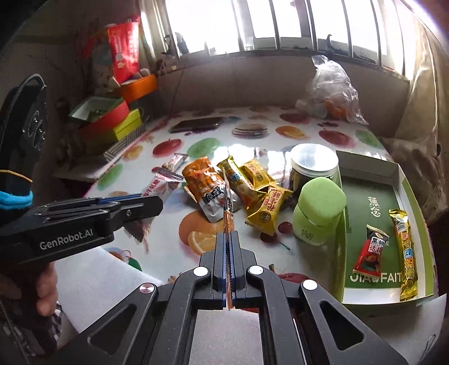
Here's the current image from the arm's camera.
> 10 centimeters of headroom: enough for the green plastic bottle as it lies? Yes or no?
yes
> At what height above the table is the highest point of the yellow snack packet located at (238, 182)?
2.4 centimeters
